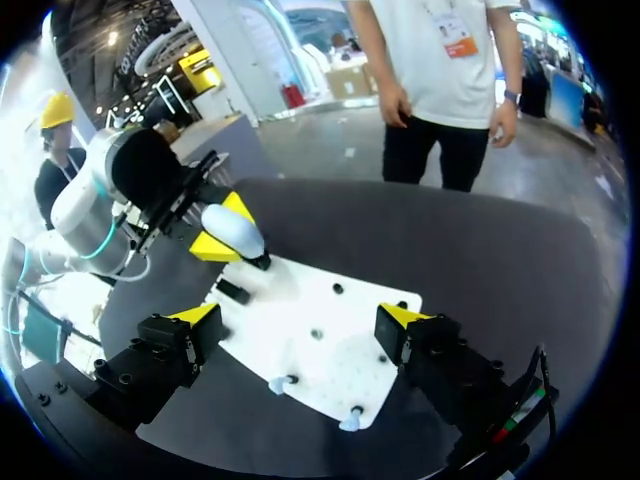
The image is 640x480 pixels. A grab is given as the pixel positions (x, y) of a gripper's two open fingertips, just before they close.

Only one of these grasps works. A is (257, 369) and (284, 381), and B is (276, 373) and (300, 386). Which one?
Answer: B

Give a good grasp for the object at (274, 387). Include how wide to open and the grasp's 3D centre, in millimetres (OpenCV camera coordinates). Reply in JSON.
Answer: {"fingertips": [[272, 377], [301, 389]], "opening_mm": 37, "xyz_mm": [-23, 163, 188]}

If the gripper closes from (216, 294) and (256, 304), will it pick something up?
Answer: Yes

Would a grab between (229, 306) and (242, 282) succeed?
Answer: Yes

